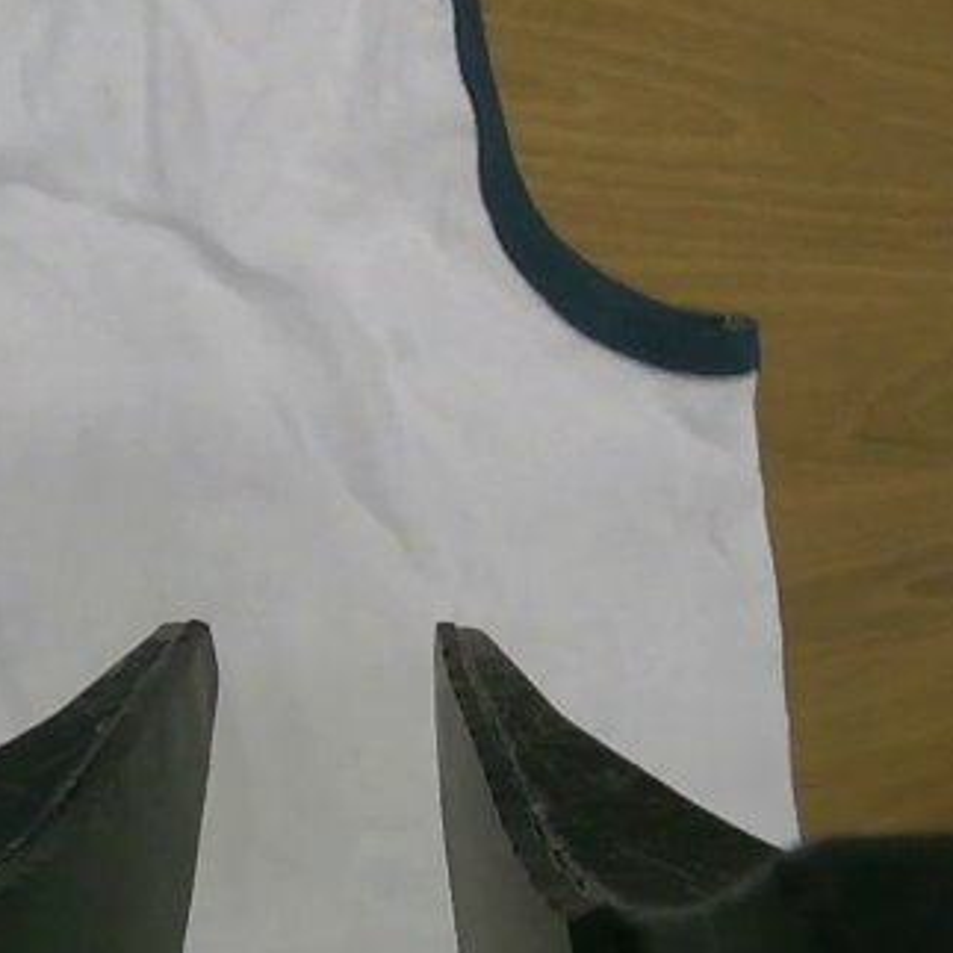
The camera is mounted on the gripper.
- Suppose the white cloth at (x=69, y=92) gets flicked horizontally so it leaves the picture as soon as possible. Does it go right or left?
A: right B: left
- B
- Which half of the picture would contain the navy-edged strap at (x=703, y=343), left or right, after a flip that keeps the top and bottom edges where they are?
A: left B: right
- A
